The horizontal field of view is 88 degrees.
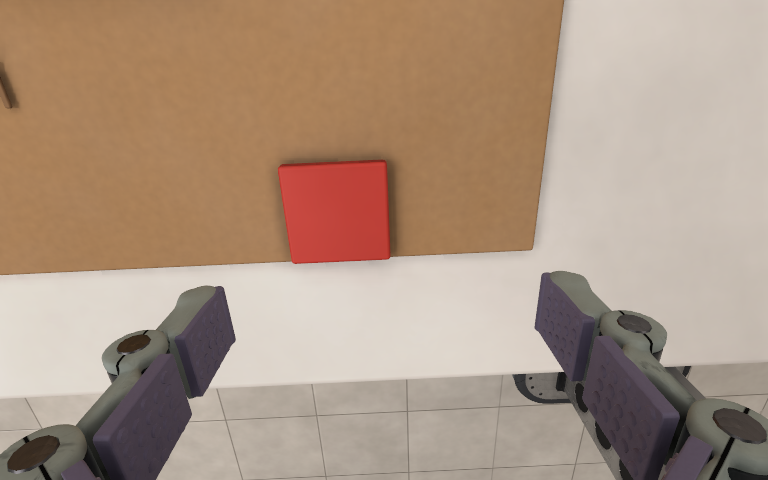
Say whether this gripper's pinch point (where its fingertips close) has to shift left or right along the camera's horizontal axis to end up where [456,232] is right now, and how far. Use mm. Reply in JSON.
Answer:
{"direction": "right", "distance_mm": 41}

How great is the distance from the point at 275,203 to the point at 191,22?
0.090 metres

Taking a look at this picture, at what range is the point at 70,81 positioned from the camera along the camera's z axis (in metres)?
0.186

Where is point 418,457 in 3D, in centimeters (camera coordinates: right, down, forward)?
(12.2, 76.6, 139.8)

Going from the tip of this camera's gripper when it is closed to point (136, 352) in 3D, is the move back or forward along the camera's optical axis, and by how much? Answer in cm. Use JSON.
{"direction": "back", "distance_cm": 3.7}

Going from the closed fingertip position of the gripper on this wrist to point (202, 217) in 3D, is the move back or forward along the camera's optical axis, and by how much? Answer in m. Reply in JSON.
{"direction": "forward", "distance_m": 0.077}

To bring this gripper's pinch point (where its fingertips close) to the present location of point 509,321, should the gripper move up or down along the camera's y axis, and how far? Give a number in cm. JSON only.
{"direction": "down", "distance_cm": 2.9}

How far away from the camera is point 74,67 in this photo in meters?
0.183

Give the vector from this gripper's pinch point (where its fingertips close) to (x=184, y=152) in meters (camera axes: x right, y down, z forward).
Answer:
(-0.101, -0.067, 0.062)

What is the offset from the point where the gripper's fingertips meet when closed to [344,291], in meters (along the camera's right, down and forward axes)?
(-0.024, 0.008, 0.102)

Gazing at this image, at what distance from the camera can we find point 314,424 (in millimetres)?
1321

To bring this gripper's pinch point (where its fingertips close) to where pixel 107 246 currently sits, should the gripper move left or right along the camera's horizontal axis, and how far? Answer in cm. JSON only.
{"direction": "left", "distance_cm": 15.4}

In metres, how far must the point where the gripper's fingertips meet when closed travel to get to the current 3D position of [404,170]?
0.091

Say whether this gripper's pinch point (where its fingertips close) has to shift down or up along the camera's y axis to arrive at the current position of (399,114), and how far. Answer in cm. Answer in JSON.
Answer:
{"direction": "up", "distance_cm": 8.5}

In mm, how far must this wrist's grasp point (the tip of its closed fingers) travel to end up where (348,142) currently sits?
97

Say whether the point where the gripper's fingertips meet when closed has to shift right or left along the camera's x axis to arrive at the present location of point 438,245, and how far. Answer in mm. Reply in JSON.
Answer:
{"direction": "right", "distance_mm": 31}

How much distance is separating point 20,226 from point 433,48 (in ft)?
0.775

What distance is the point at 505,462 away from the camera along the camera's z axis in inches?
55.85

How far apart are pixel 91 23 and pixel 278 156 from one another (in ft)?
0.317

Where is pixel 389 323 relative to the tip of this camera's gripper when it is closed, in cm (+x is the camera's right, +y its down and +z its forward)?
(0.4, 3.0, 11.3)
